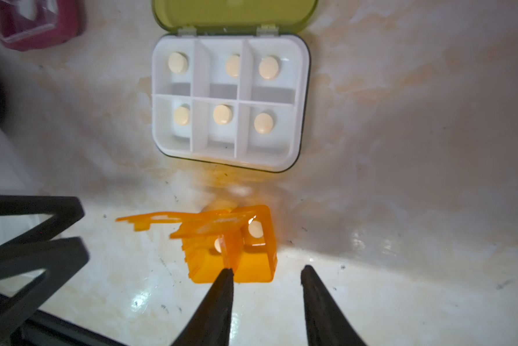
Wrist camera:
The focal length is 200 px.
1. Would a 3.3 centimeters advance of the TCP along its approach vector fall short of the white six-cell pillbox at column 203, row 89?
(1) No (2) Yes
2
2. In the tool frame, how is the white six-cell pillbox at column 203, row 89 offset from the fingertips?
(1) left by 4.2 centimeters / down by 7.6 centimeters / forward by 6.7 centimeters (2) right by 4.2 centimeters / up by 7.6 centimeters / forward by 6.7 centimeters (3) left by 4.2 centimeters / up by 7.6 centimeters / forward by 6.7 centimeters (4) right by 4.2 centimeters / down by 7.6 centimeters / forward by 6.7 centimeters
3
